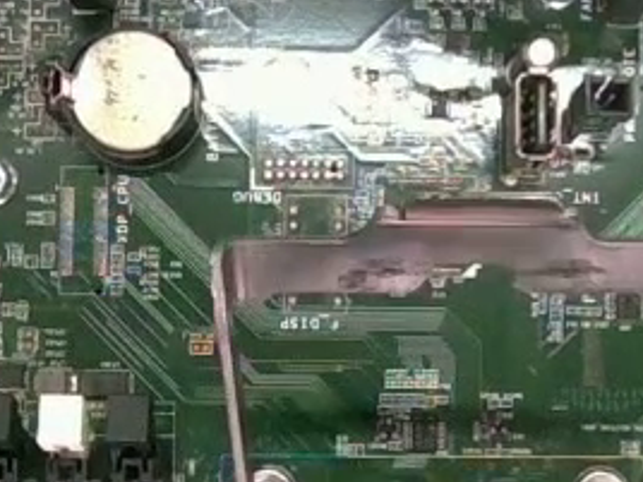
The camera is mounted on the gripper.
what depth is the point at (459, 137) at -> 16.5 cm
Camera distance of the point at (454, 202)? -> 16.0 cm
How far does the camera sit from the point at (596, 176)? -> 16.3 cm
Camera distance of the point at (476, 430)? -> 15.6 cm
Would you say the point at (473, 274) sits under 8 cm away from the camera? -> no
